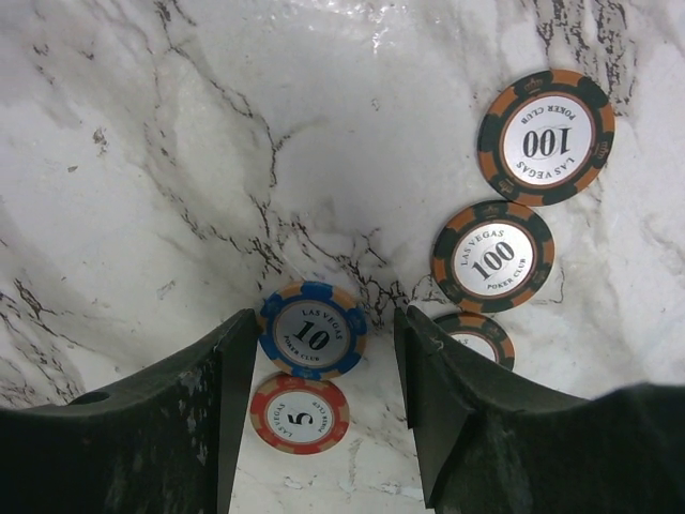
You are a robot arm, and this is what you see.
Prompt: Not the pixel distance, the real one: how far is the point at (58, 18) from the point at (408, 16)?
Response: 100mm.

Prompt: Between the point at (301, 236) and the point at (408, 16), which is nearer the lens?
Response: The point at (408, 16).

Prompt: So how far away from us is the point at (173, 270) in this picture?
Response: 148mm.

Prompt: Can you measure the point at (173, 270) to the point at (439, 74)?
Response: 108mm.

